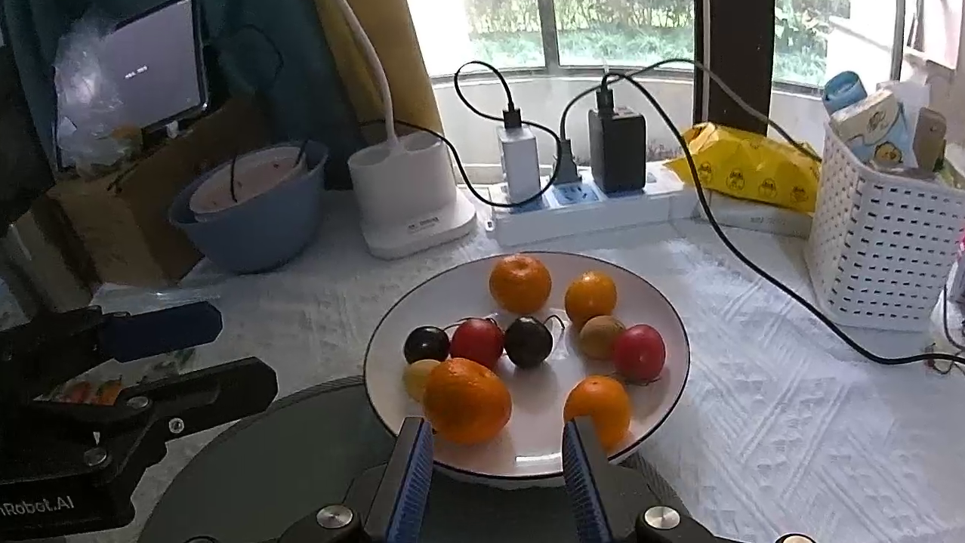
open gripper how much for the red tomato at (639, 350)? Approx. 2.8 cm
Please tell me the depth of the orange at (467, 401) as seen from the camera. Approx. 20.9 cm
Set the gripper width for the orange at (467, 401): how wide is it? Approx. 4.2 cm
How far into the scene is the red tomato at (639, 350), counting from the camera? Approx. 23.2 cm
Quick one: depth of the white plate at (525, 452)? Approx. 22.0 cm
